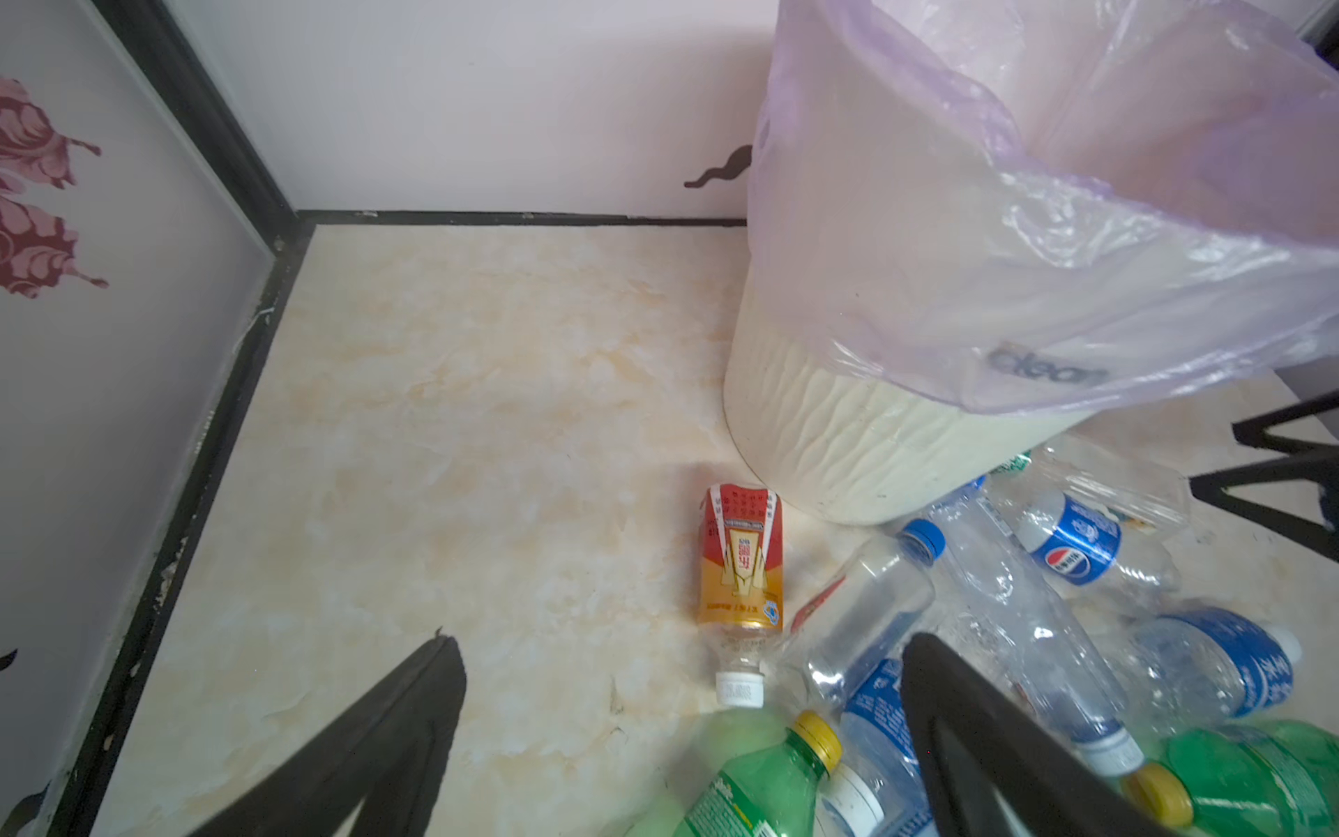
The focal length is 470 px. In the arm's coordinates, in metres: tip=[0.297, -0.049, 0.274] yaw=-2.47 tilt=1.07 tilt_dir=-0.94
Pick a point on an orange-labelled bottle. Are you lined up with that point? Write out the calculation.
Orange-labelled bottle: at (740, 566)
Where the gripper would land, going straight down: (637, 723)
Offset right in the image: about 0.064 m
Offset up in the image: about 0.082 m
Image right, in the arm's axes = (cos(yaw), sin(yaw)) = (cos(-2.47), sin(-2.47)) = (-0.783, -0.622)
Image up, in the arm's axes = (-sin(yaw), cos(yaw)) = (0.622, -0.783)
Move = offset right * image right + offset up * image up = 0.064 * (-0.783, -0.622) + 0.082 * (0.622, -0.783) = (0.001, -0.104) m
Target = tip + move = (0.297, -0.049) + (0.001, -0.104) = (0.298, -0.153) m
Length of the move = sqrt(0.001^2 + (-0.104)^2) = 0.104 m
Lined up (within 0.02 m)? 0.104 >= 0.02, so no
